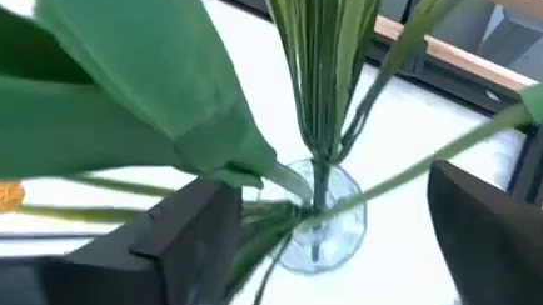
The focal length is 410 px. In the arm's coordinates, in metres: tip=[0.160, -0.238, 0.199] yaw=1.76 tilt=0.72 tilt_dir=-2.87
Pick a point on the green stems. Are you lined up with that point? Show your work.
Green stems: at (319, 34)
Spot straight below the gripper: (331, 231)
Offset right in the picture: about -0.004 m
Offset up in the picture: about 0.048 m
Picture right, in the arm's axes = (cos(yaw), sin(yaw)) = (cos(1.76), sin(1.76)) = (-0.188, 0.982)
Picture up, in the arm's axes = (-sin(yaw), cos(yaw)) = (-0.982, -0.188)
Move = offset right * picture right + offset up * picture up = -0.004 * (-0.188, 0.982) + 0.048 * (-0.982, -0.188) = (-0.046, -0.013) m
Target = tip + move = (0.160, -0.238) + (-0.046, -0.013) = (0.114, -0.251) m
Length of the move = sqrt((-0.046)^2 + (-0.013)^2) = 0.048 m
Lined up (within 0.02 m)? 0.048 >= 0.02, so no
